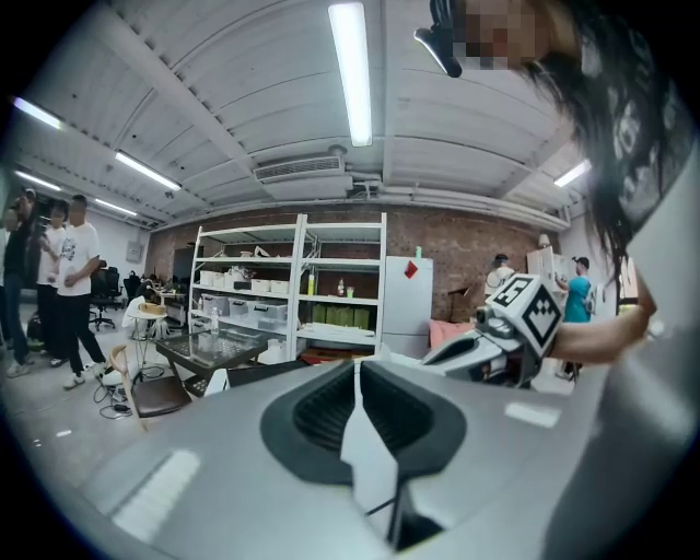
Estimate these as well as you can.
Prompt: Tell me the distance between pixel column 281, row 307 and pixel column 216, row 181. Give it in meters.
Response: 2.8 m.

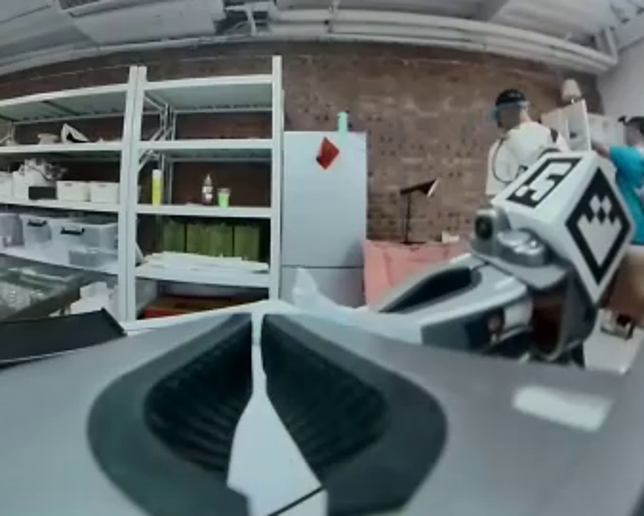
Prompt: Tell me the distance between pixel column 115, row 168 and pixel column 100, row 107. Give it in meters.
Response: 0.6 m.

